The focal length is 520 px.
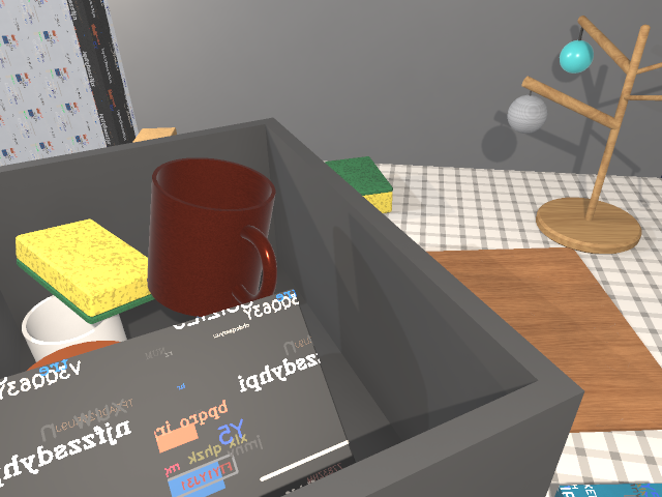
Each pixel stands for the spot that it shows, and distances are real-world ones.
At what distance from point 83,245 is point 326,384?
26.5cm

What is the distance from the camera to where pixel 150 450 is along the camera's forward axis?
0.760 ft

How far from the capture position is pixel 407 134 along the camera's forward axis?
88.6cm

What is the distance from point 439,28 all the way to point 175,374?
709 millimetres

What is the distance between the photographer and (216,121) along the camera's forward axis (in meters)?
0.930

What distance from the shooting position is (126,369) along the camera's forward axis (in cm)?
24.0

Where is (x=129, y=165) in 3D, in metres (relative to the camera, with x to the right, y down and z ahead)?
(-0.186, -0.077, 0.482)

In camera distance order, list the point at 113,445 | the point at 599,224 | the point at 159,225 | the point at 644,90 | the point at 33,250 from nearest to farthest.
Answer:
1. the point at 113,445
2. the point at 159,225
3. the point at 33,250
4. the point at 599,224
5. the point at 644,90

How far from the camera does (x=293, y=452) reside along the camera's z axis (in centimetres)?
24.7

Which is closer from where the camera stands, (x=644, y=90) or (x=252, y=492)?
(x=252, y=492)

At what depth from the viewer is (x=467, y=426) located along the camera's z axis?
0.721 ft

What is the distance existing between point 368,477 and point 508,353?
0.097 meters

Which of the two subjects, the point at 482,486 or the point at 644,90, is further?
the point at 644,90

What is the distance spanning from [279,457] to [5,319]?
0.360 meters

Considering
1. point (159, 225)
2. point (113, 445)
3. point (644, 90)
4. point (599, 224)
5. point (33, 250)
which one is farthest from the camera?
point (644, 90)

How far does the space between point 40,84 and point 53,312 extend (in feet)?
7.425

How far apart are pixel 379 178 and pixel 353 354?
32.2 centimetres

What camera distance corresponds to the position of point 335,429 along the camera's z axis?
0.839 feet

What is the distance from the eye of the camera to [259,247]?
0.341 m

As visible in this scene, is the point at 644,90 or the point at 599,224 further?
the point at 644,90

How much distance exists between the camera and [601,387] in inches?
17.76

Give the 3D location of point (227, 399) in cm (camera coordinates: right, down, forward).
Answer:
(-4.9, 7.1, 24.7)

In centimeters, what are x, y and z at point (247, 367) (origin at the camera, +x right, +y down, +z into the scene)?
(-4.1, 5.8, 25.4)
